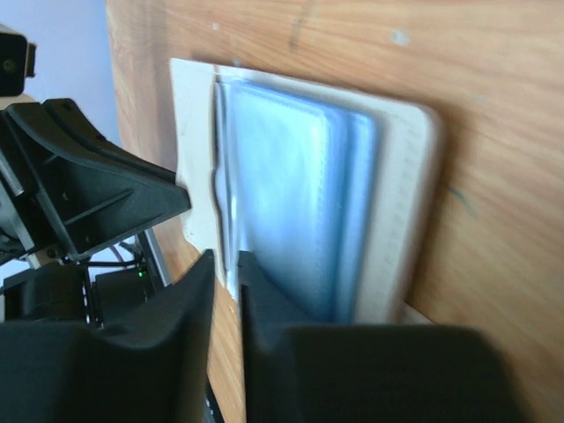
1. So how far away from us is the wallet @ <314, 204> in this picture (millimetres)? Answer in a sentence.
Its depth is about 100 mm.
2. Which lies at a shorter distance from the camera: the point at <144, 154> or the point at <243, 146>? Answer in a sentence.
The nearer one is the point at <243, 146>.
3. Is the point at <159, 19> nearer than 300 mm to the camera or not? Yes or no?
yes
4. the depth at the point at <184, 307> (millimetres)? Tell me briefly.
Close to 85 mm.
